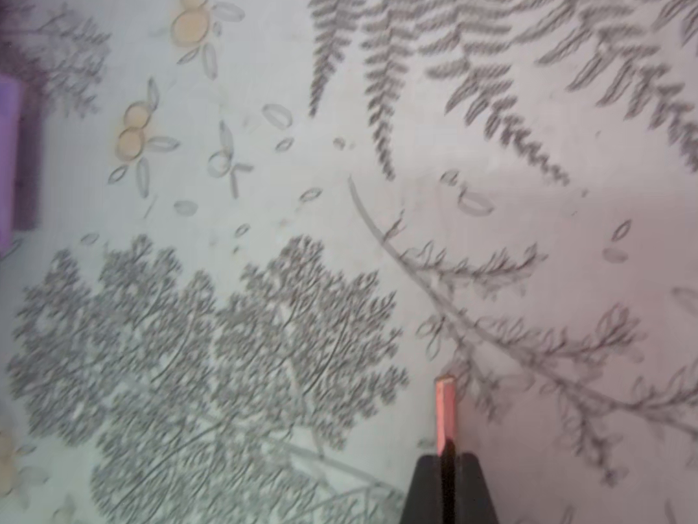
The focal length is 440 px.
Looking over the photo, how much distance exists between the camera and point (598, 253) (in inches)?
3.48

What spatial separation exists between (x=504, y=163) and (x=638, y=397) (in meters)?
0.057

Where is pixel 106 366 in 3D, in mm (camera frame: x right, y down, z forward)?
(-65, 26, 142)

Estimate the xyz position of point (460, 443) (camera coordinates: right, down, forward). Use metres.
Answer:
(0.026, 0.039, 0.099)

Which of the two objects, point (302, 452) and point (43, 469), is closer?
point (302, 452)

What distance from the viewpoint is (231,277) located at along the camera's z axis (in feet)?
0.420

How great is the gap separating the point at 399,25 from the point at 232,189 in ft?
0.202

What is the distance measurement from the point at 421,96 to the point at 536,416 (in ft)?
0.254

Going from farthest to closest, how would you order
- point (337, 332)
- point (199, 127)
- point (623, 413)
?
point (199, 127) > point (337, 332) > point (623, 413)

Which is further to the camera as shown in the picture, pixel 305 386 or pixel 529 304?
pixel 305 386

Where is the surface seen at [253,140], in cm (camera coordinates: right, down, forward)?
(-2.5, -3.2, 12.8)

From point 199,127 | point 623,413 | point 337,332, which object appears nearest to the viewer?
point 623,413

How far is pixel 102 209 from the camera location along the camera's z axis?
148mm

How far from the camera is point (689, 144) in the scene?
8.1 cm

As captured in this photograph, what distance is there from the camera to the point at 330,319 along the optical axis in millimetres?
115

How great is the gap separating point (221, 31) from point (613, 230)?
120 mm

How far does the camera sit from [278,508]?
117mm

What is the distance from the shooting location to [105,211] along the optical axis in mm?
147

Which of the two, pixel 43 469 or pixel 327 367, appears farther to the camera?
pixel 43 469

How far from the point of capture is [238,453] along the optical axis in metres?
0.123

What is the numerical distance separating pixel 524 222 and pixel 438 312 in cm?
2.9

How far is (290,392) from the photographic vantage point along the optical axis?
11.8 centimetres
